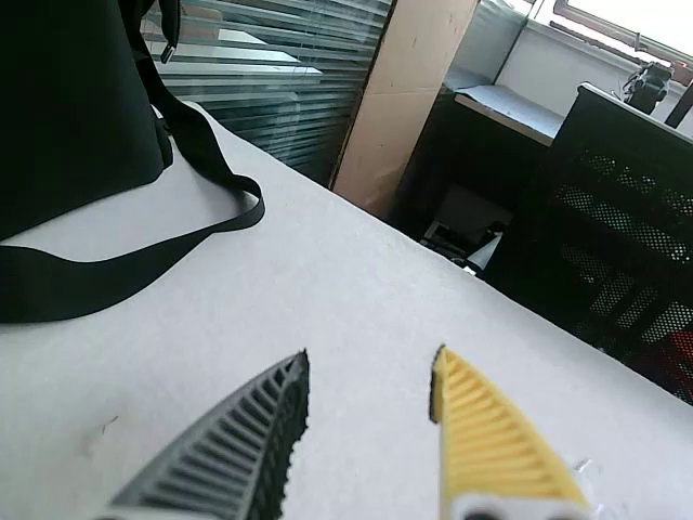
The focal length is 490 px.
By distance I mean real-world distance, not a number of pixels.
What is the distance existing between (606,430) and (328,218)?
293 mm

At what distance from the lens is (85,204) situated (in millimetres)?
353

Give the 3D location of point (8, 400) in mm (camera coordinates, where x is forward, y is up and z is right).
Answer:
(222, -63, -154)

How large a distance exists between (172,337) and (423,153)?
1386mm

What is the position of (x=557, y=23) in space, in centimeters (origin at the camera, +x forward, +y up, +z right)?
(215.4, 104.8, 92.1)

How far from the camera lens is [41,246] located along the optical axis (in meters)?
0.309

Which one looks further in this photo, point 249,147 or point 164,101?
point 249,147

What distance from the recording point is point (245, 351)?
29.8 cm

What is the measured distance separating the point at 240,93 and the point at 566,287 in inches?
23.46

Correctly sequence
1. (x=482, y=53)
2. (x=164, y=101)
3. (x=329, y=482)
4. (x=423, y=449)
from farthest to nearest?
(x=482, y=53), (x=164, y=101), (x=423, y=449), (x=329, y=482)

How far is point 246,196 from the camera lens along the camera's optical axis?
17.69 inches

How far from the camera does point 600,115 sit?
1.575 feet

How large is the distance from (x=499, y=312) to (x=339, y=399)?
0.213 meters

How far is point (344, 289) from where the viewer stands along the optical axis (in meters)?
0.391

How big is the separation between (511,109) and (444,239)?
55.1 cm

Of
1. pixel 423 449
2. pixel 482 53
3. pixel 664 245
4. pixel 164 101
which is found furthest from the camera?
pixel 482 53

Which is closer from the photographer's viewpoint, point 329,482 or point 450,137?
point 329,482

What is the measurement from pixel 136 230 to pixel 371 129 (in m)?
0.791

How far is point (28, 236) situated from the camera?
31.2 cm

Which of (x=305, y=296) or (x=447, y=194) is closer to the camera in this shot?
(x=305, y=296)

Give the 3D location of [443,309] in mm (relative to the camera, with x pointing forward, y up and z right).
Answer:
(417, -40, 82)

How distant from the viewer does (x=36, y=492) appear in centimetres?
19.5

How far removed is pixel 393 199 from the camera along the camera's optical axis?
57.62 inches
